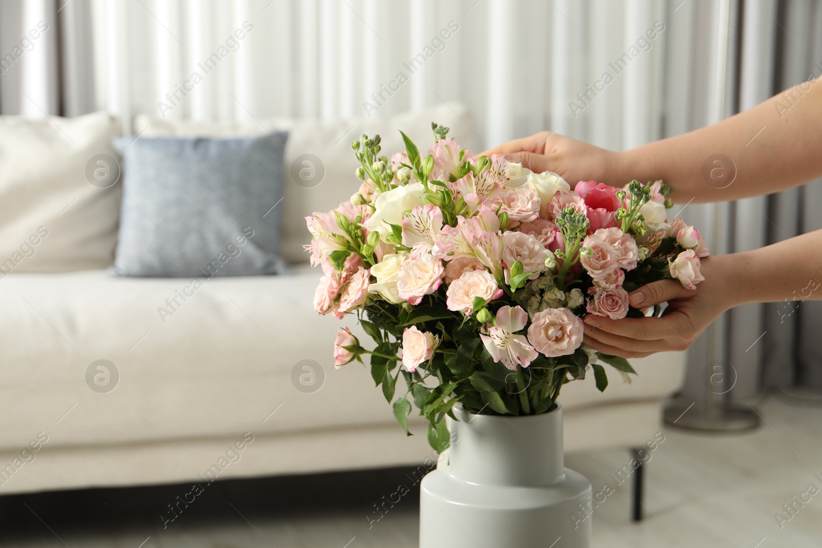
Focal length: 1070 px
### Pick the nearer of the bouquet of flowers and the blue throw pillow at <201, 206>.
The bouquet of flowers sits closer.

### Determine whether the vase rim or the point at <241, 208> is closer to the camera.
That would be the vase rim.

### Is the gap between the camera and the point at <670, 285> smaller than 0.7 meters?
Nope

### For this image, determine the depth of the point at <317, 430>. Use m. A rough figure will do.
Its depth is about 2.1 meters.

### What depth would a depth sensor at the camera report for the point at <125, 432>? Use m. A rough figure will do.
Estimated at 2.0 meters.

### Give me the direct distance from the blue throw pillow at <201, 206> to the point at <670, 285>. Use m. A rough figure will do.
Roughly 1.5 meters.

